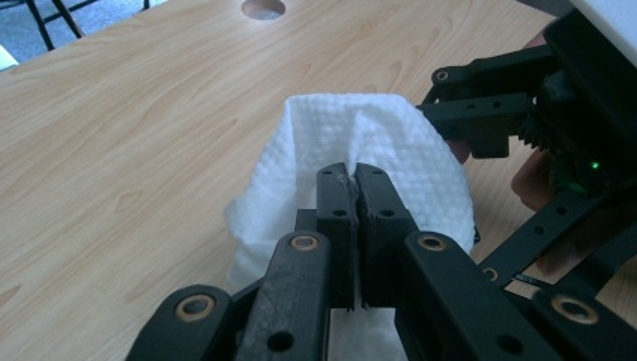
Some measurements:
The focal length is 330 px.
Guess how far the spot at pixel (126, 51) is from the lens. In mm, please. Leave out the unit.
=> 311
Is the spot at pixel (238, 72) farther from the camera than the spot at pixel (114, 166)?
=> Yes.
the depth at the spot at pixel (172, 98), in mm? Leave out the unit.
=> 282
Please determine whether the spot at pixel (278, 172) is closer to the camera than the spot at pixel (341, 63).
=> Yes.
